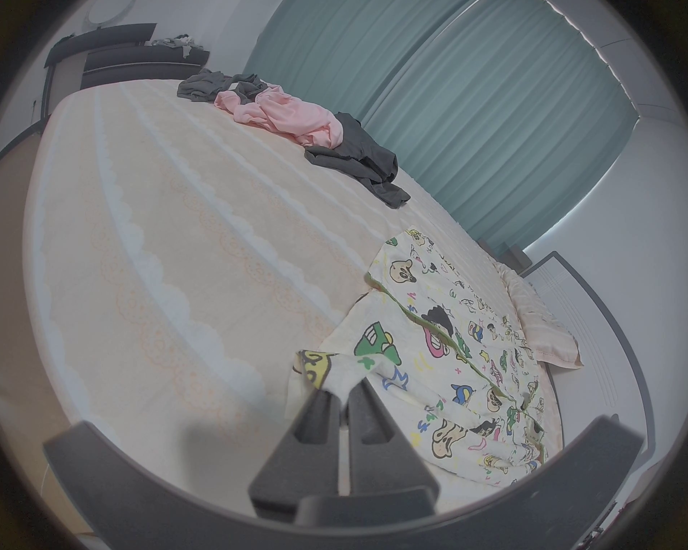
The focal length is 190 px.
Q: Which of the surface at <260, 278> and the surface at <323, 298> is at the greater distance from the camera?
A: the surface at <323, 298>
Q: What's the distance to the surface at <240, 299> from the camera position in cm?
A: approximately 10.6 cm
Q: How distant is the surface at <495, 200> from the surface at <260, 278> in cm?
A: approximately 175.1 cm
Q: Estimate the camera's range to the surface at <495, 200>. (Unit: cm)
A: approximately 117.6 cm
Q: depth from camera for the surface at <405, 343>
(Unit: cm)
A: approximately 15.4 cm
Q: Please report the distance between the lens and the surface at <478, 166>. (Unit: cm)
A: approximately 109.9 cm
